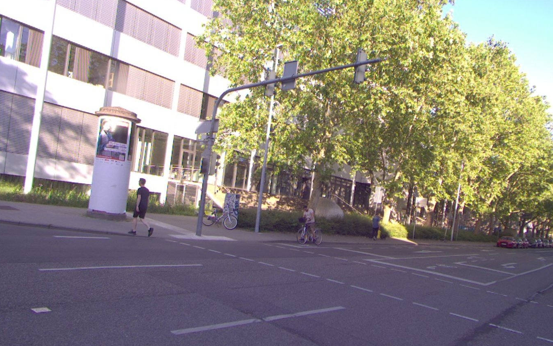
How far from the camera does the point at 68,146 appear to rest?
25383 mm

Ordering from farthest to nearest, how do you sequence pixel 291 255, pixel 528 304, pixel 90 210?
pixel 90 210
pixel 291 255
pixel 528 304

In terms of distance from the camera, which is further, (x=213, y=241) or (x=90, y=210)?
(x=90, y=210)

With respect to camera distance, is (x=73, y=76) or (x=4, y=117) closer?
(x=4, y=117)

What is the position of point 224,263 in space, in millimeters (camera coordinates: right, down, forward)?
(-1180, 2013, 9218)

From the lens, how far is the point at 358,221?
1042 inches

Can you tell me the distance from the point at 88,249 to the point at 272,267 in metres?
4.07

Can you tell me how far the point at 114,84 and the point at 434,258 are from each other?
22.3 m

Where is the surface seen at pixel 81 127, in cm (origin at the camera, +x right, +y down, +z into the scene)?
(-1205, -264, 2593)

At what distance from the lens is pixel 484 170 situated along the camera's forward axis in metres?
40.1

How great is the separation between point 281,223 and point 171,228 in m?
6.29

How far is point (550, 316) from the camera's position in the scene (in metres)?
7.98

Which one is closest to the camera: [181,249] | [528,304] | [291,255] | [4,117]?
[528,304]

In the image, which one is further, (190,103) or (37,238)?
(190,103)

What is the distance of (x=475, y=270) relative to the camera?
14711 mm

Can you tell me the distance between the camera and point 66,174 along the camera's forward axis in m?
25.1

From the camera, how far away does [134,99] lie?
2823cm

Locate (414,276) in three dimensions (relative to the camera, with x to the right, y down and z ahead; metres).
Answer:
(3.92, 2.82, 11.08)

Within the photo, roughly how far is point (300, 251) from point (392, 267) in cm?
323

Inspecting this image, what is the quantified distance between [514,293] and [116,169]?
14.1 m

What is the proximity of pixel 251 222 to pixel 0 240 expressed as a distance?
11.6 metres

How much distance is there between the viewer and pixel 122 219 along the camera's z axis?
16.1 meters

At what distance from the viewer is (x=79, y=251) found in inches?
333
